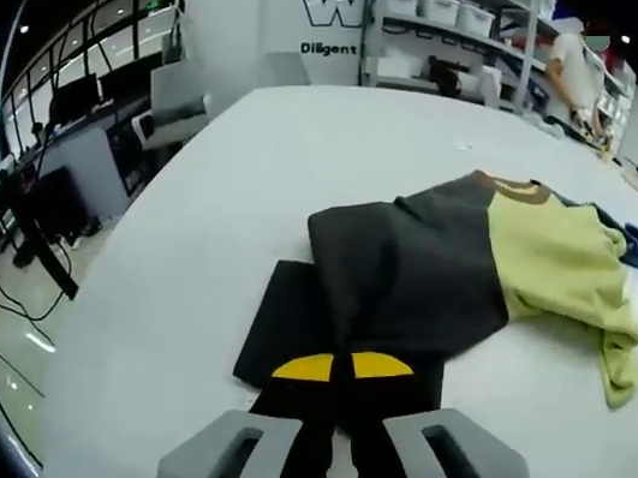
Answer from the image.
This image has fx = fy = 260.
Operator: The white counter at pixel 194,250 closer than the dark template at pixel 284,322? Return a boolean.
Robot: false
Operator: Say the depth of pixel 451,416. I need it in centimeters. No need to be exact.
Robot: Depth: 5 cm.
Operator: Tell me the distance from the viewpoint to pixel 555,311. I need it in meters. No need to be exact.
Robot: The depth is 0.11 m.
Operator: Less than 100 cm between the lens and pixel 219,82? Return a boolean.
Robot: false
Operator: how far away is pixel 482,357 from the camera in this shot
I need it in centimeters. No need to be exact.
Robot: 11 cm.
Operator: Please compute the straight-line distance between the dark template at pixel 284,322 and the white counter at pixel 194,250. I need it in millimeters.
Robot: My estimate is 104 mm.
